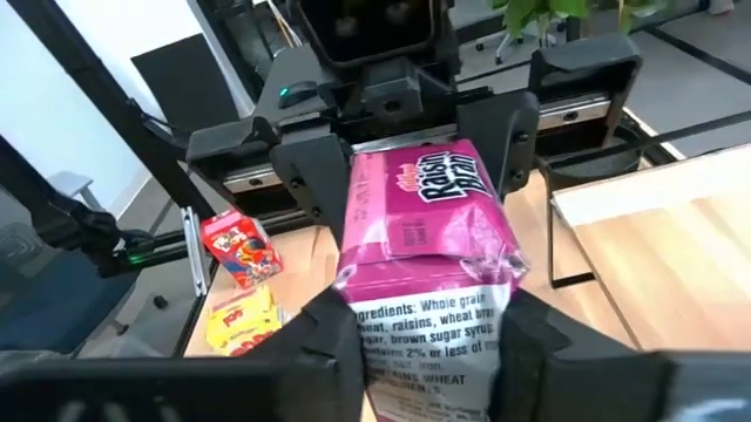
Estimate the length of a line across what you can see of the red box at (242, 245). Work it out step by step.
Actual size: about 8.0 cm
Endpoints: (218, 259), (265, 233)
Size in the image = sqrt((265 - 218)^2 + (259 - 233)^2) = 54 px
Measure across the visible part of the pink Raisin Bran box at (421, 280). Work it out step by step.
Actual size: about 4.0 cm
Endpoints: (336, 280), (519, 280)
Size in the image = 519 - 336 = 183 px
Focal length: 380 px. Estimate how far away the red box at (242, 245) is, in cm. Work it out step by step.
Distance = focal length * actual size / size in the image = 380 * 8.0 / 54 = 56.3 cm
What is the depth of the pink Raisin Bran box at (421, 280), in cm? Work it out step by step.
Distance = focal length * actual size / size in the image = 380 * 4.0 / 183 = 8.3 cm
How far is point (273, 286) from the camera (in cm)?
60.8
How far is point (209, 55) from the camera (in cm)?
321.3
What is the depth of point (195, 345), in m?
0.562
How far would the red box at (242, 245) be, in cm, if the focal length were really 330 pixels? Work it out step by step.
Distance = focal length * actual size / size in the image = 330 * 8.0 / 54 = 48.9 cm
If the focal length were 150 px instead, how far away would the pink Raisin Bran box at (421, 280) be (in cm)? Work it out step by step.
Distance = focal length * actual size / size in the image = 150 * 4.0 / 183 = 3.3 cm
